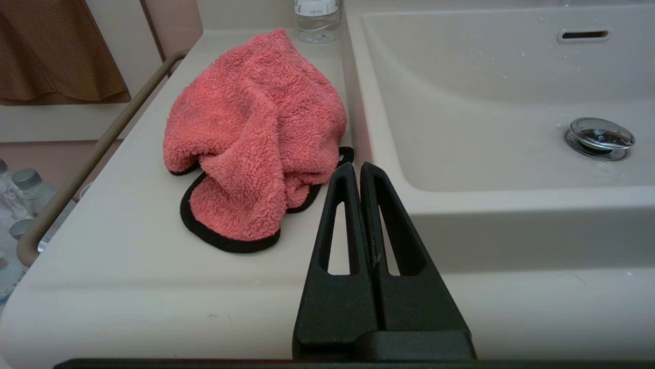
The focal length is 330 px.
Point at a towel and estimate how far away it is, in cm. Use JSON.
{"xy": [256, 124], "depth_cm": 21.1}
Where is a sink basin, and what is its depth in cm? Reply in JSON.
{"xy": [472, 80], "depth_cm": 45.9}
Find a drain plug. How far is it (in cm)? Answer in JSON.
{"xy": [599, 139], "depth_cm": 39.5}
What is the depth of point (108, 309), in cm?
18.5
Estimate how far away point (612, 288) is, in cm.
18.9
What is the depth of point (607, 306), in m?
0.185
